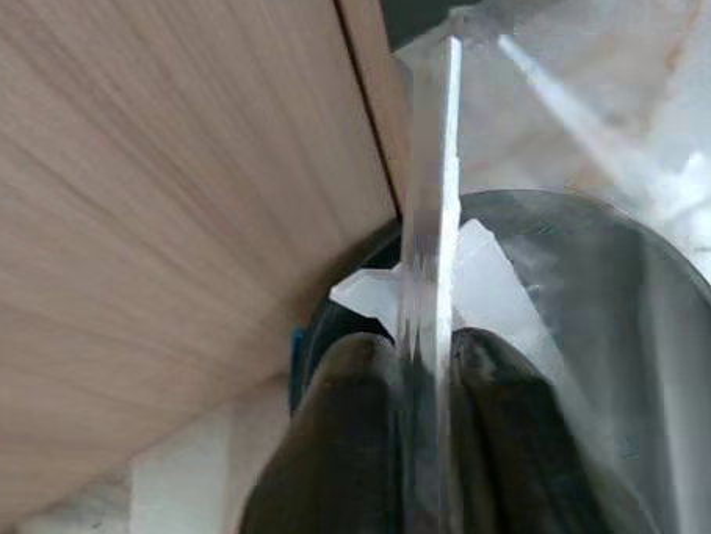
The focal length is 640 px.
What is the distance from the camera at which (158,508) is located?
0.708 meters

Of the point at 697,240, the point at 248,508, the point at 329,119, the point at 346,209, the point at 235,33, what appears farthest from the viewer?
the point at 697,240

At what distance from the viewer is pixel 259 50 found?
25.3cm

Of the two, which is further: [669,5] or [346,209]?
[669,5]

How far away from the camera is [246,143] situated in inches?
11.60

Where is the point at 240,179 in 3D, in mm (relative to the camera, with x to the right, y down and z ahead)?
(-56, -43, 314)

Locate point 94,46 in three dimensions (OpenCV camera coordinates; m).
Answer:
(-0.085, -0.072, 0.213)

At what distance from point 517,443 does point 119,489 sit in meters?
0.758

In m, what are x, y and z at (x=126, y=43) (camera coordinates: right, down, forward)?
(-0.077, -0.075, 0.219)

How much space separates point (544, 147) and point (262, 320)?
1.426ft

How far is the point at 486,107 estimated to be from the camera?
2.545 feet

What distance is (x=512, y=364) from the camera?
79 mm

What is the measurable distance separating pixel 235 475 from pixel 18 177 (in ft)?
1.745

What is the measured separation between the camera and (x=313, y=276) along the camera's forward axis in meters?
0.458

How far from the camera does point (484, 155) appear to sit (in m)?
0.750

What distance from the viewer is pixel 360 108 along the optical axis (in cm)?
32.0

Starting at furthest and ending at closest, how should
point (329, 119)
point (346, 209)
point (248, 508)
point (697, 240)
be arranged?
1. point (697, 240)
2. point (346, 209)
3. point (329, 119)
4. point (248, 508)

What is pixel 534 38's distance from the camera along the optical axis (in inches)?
31.33

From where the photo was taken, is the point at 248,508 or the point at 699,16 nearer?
the point at 248,508

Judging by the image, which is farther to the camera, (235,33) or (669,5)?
(669,5)

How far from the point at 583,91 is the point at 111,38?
0.661 m

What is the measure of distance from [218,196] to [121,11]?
11.7 centimetres

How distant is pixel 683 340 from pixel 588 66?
0.441 meters
